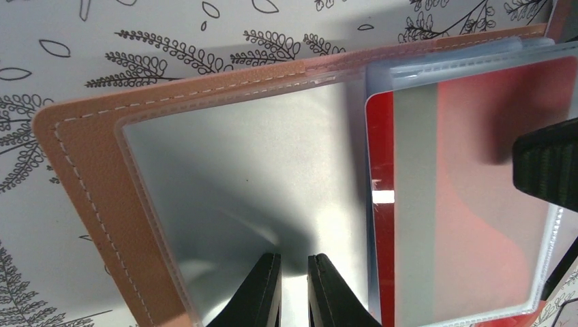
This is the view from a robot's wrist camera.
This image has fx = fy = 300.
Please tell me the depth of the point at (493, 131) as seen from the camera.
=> 8.2 cm
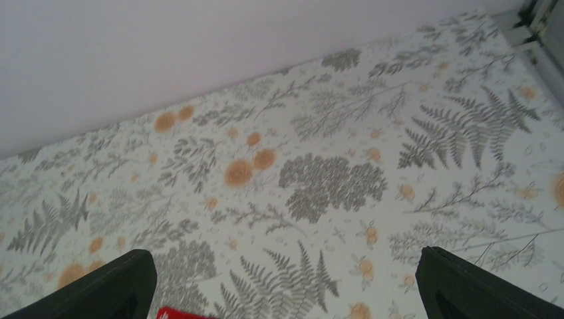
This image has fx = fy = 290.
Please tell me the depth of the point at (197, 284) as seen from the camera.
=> 34.0 cm
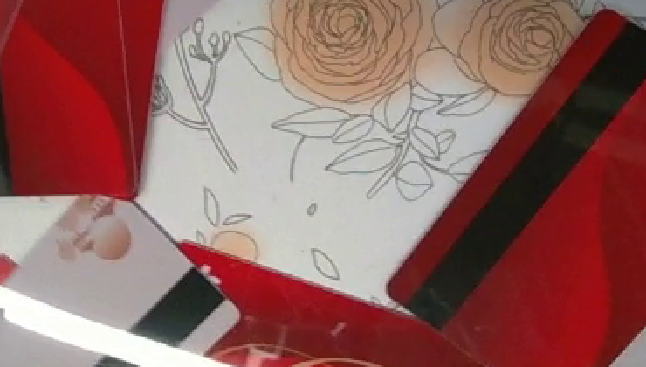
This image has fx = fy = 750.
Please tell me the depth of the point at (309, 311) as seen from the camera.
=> 20.0 cm
